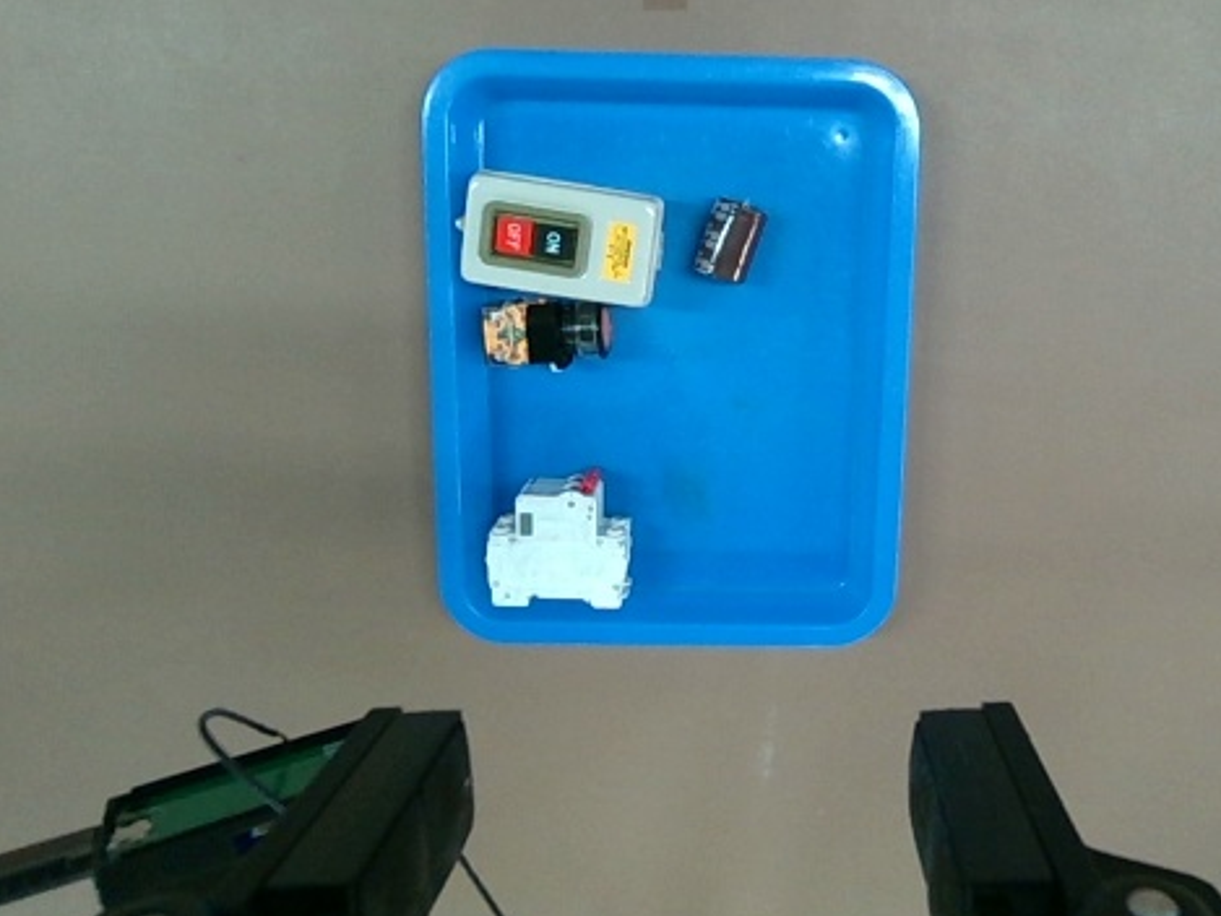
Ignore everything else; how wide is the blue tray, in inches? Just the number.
10.3
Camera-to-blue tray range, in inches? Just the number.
23.4
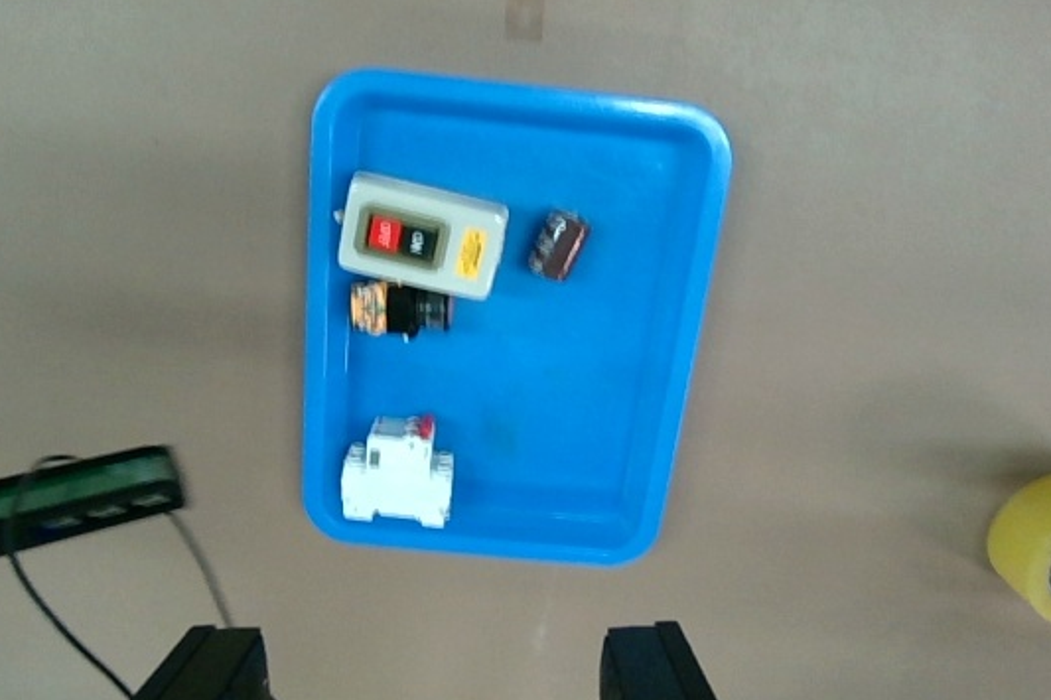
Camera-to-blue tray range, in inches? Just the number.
22.0
